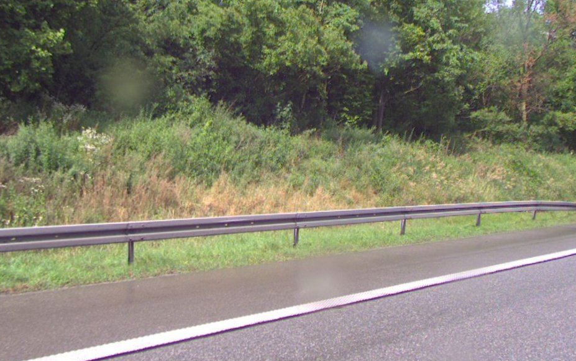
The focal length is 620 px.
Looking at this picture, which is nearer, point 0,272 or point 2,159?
point 0,272

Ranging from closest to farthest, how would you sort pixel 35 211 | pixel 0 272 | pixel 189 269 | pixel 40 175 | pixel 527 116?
pixel 0 272
pixel 189 269
pixel 35 211
pixel 40 175
pixel 527 116

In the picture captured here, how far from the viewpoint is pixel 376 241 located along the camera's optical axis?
13866 mm

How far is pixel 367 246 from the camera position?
13.3 m

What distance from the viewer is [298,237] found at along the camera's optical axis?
13837 millimetres

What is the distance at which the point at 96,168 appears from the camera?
13842 mm

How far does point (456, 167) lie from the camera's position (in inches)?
988

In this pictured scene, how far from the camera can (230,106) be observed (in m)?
21.9

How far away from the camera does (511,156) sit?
3086 cm

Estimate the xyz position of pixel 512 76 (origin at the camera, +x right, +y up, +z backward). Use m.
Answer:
(13.13, 5.96, -39.08)

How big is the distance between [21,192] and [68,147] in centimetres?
171

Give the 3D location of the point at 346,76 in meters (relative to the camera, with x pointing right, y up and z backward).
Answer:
(2.39, 4.27, -26.88)

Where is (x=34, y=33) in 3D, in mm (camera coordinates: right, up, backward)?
(-5983, 3342, -13872)

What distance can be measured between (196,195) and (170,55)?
6.76m

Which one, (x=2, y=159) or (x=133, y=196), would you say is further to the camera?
(x=133, y=196)

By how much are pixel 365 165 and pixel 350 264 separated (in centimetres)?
1124

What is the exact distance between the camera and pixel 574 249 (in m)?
13.4

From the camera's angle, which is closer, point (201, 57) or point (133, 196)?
point (133, 196)

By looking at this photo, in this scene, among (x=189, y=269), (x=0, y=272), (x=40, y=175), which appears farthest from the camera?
(x=40, y=175)

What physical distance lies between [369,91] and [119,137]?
14.2m

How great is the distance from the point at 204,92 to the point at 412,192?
794 centimetres

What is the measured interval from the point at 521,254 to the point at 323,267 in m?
4.44

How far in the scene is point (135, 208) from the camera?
13.6 metres
